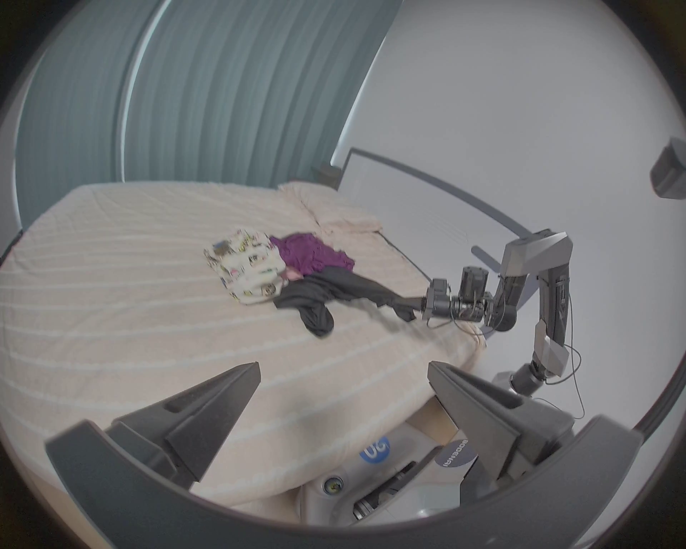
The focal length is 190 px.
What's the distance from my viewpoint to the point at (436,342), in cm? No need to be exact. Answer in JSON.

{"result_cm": 55}

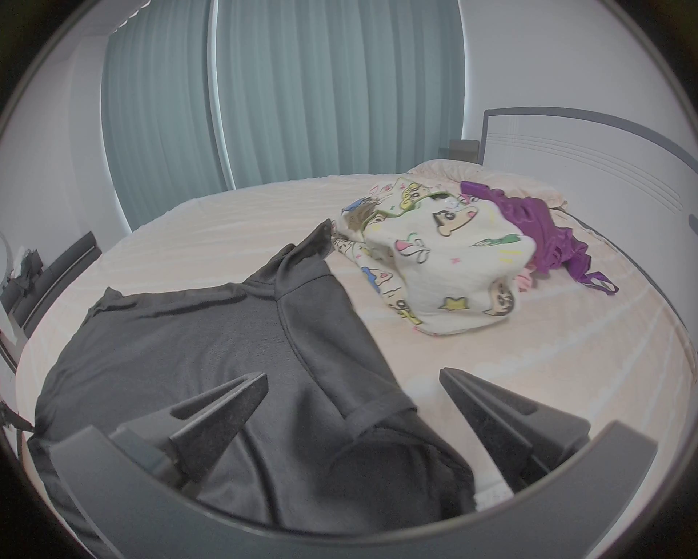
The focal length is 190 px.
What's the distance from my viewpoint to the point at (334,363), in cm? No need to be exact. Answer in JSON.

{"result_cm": 13}

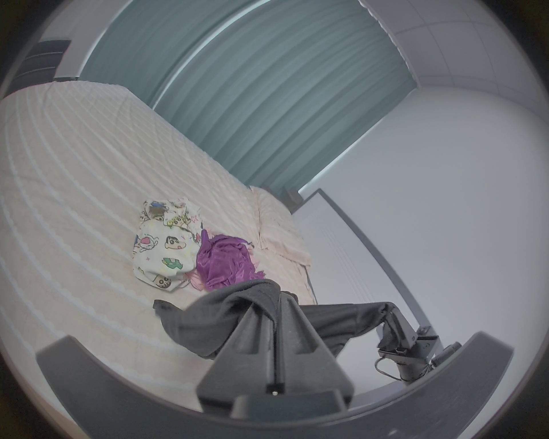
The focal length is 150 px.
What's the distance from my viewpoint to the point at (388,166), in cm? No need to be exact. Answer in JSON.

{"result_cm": 93}

